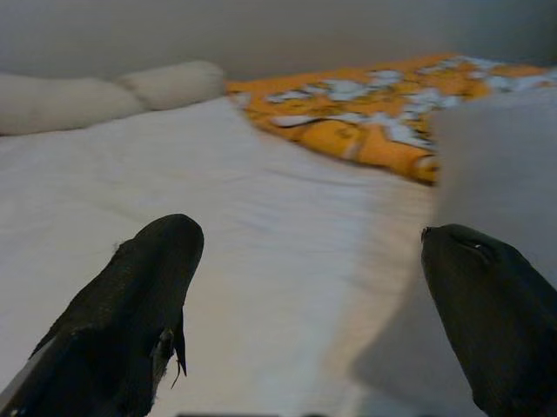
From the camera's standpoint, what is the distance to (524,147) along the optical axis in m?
0.311

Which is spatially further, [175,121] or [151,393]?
[175,121]

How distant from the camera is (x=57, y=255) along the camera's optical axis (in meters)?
0.488

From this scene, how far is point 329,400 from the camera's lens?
28.6cm

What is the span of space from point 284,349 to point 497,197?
0.224 m

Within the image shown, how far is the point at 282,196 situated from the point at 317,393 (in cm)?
32.6

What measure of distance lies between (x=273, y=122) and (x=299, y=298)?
48.2cm

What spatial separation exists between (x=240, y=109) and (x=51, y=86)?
523 millimetres

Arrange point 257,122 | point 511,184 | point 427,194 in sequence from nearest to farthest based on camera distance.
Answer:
point 511,184, point 427,194, point 257,122

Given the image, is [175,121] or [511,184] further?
[175,121]

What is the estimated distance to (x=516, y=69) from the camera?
0.973 meters

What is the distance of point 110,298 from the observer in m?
0.062

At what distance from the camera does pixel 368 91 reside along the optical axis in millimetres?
953

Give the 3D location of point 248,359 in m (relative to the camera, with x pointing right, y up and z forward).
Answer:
(-0.031, -0.138, 0.326)

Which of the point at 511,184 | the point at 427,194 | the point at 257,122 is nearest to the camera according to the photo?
the point at 511,184

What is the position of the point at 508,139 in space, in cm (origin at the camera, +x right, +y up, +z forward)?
(21.2, 6.6, 32.8)

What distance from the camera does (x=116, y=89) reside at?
1012mm

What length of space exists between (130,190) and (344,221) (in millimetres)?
387

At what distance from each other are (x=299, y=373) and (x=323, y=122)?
0.509 meters

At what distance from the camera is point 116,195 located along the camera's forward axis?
620 mm

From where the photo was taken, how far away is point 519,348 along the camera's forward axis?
6.3 cm

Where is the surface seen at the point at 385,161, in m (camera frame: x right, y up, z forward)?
(0.173, 0.081, 0.586)
